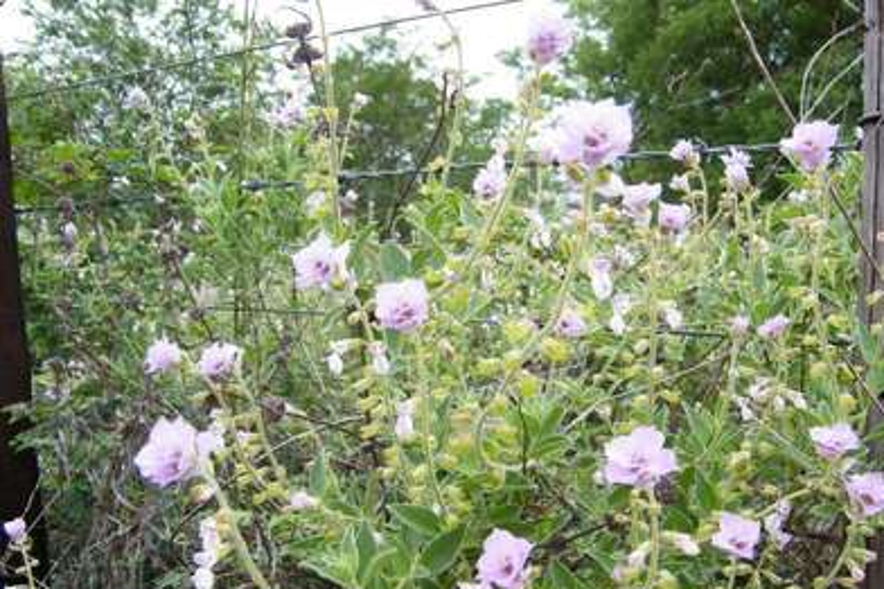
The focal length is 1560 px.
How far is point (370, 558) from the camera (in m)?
0.896
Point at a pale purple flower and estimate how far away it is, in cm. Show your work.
Pixel: (594, 134)
Edge pixels: (558, 143), (630, 122)
Apparent size = sqrt((630 - 558)**2 + (143 - 122)**2) = 75 px
True size ~ 4.0 cm
Distance from the camera = focal length * true size / apparent size = 1560 * 4.0 / 75 = 83.2 cm
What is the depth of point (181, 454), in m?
0.838
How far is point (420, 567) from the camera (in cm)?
90.8
